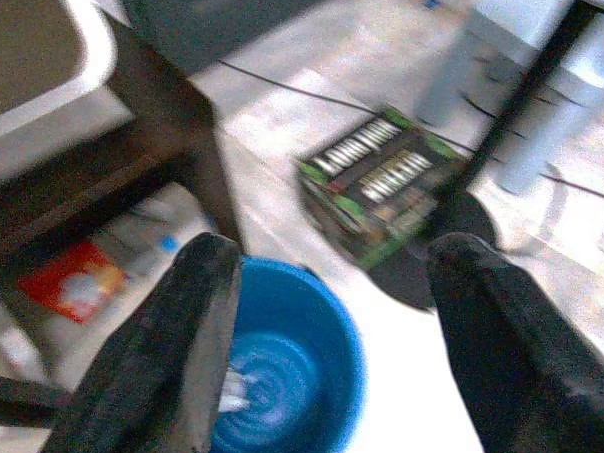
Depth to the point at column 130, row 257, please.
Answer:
About 75.9 centimetres.
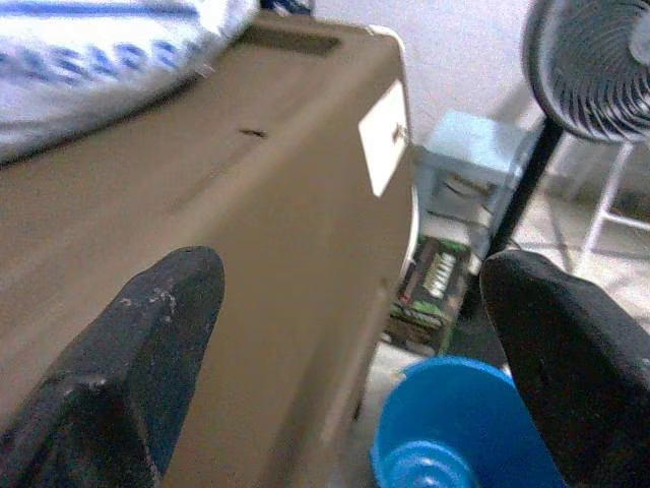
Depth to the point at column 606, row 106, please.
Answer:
About 52.4 centimetres.
